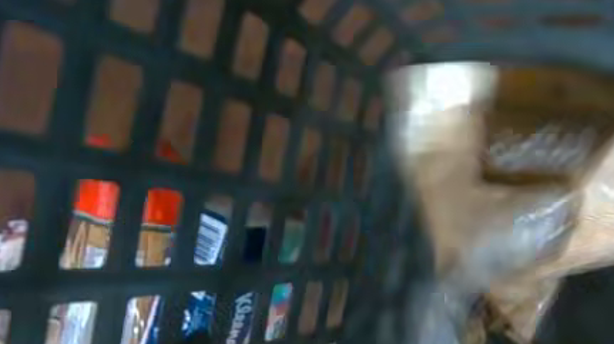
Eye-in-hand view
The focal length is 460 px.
- Compared with the point at <99, 120>, is the point at <212, 250> farther from the camera? (Y/N)
- Y
- Checking: how far is the point at <116, 97> from my camera right now (centimeters)?
- roughly 13.6 cm
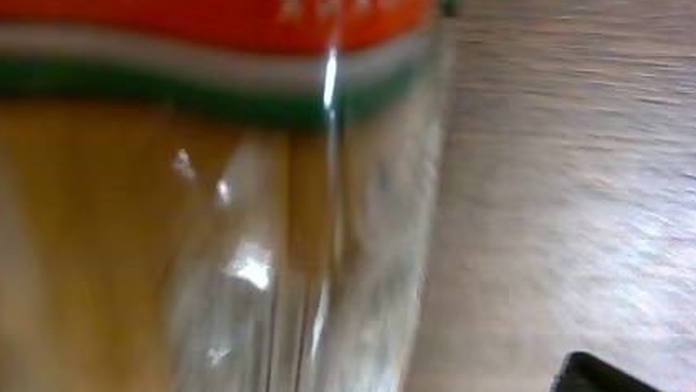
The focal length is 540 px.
- Compared with the point at <516, 351>, is the point at <667, 222> farther from the camera? (Y/N)
- N
- Checking: how far is the point at <45, 290> from my camera right now (centimeters)?
- roughly 11.8 cm
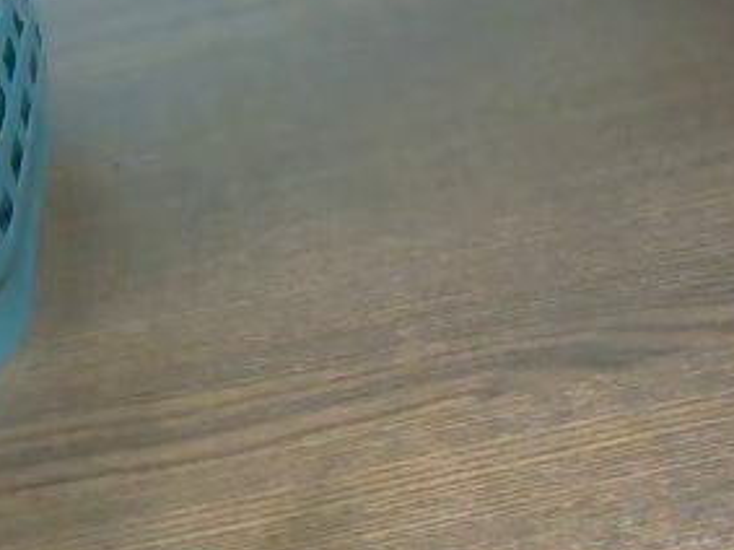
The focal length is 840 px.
- Compared with the point at <426, 367>, is the point at <530, 193> farther from the camera? (Y/N)
- Y
- Checking: how far is the point at <346, 133> from my camera right now (centimeters)?
- roughly 39.7 cm
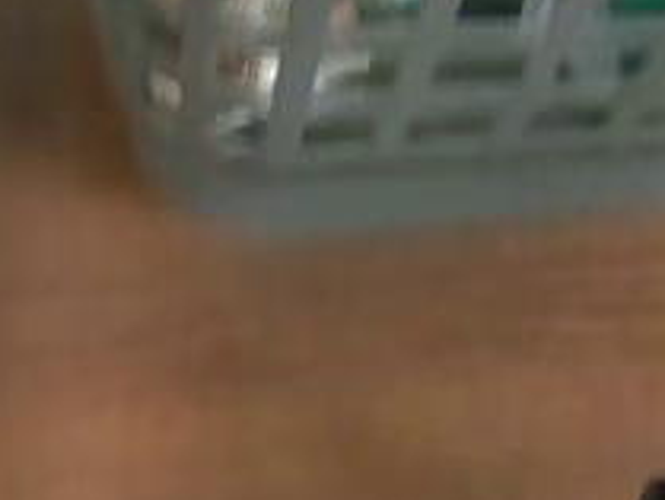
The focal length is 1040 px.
- Checking: how far is the point at <151, 84> from my camera right now (centimeters)?
- roughly 29.9 cm
